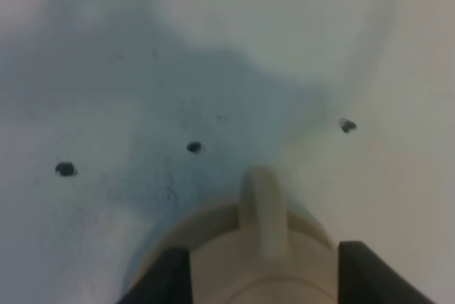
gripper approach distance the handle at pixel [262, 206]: 2.2 in.
